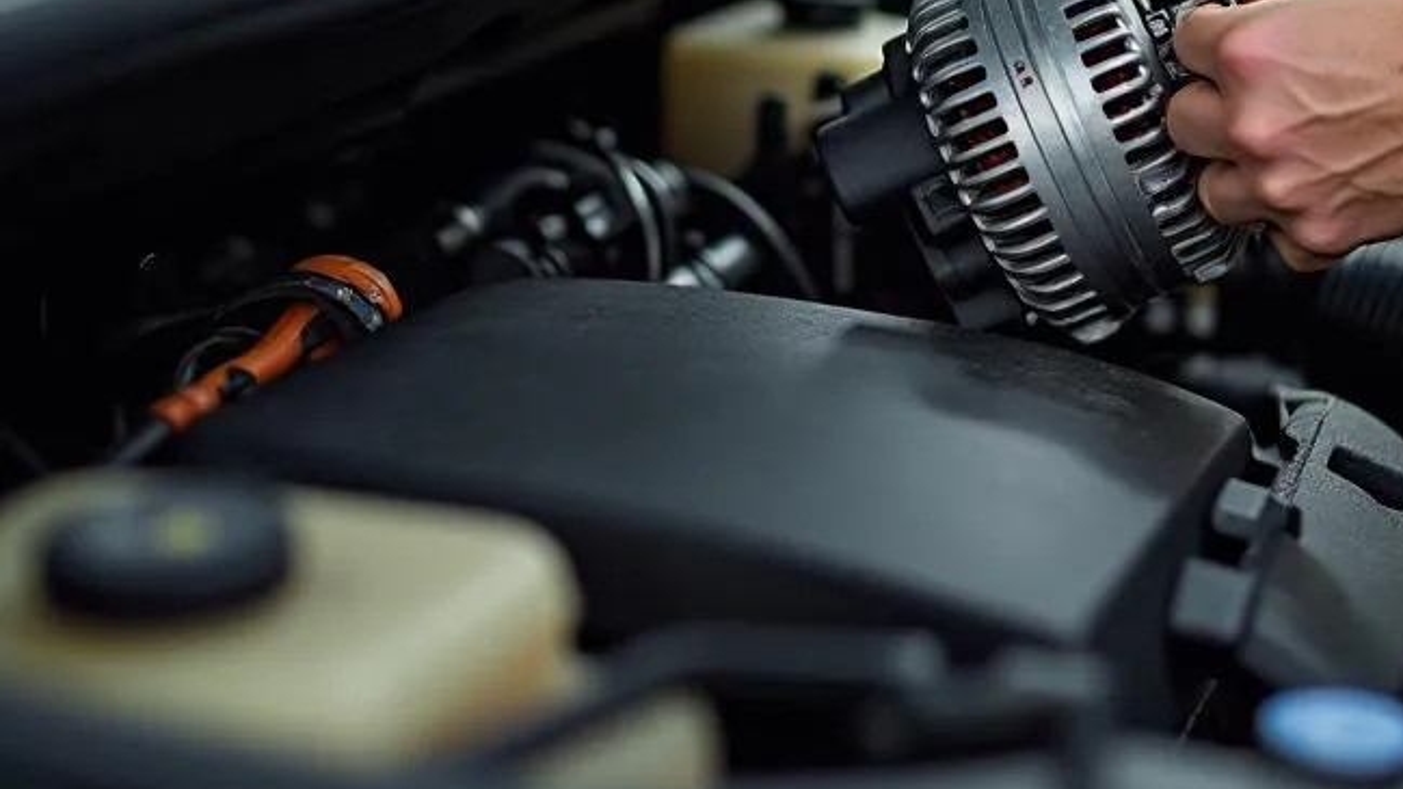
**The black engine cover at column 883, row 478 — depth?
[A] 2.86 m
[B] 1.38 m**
[B] 1.38 m

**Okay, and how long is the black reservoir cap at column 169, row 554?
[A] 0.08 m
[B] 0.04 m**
[A] 0.08 m

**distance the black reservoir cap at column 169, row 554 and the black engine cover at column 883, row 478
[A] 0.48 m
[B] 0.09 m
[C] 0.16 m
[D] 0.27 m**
[D] 0.27 m

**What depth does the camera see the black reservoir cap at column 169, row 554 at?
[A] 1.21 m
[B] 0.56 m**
[A] 1.21 m

